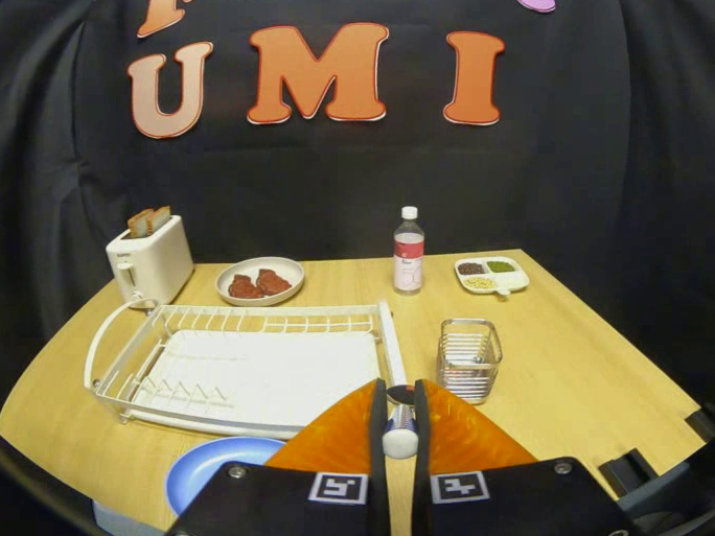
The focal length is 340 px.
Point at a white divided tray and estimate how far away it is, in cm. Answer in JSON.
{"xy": [491, 274], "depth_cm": 71.8}
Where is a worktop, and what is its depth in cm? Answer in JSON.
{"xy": [585, 365], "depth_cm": 42.9}
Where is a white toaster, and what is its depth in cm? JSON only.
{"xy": [148, 260], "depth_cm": 52.5}
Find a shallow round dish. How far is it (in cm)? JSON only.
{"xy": [259, 280], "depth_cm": 69.3}
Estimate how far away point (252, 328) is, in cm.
53.7
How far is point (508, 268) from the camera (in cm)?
73.7
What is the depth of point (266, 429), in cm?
29.2
